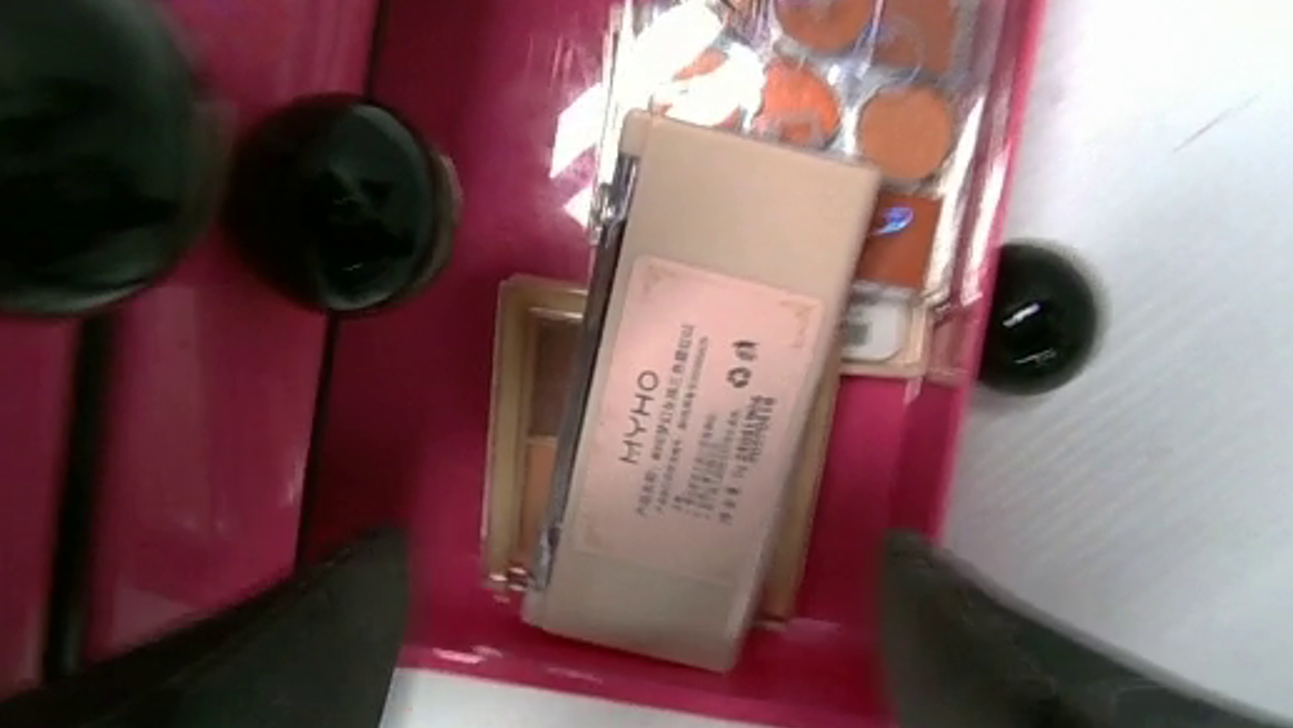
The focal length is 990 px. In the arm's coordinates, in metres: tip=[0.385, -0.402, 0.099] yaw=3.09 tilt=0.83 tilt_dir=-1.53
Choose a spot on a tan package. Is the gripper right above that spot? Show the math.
Tan package: at (694, 379)
Going straight down, the gripper lands at: (667, 512)
Gap right in the picture ≈ 0.006 m
Gap up in the picture ≈ 0.025 m
Picture right, in the arm's axes = (cos(yaw), sin(yaw)) = (cos(3.09), sin(3.09)) = (-0.999, 0.052)
Picture up, in the arm's axes = (-sin(yaw), cos(yaw)) = (-0.052, -0.999)
Move = gap right · picture right + gap up · picture up = 0.006 · (-0.999, 0.052) + 0.025 · (-0.052, -0.999) = (-0.007, -0.025) m
Goal = tip + move = (0.385, -0.402) + (-0.007, -0.025) = (0.378, -0.427) m
Distance to move = √((-0.007)² + (-0.025)²) = 0.026 m
Lined up (within 0.02 m)? 0.026 ≥ 0.02, so no
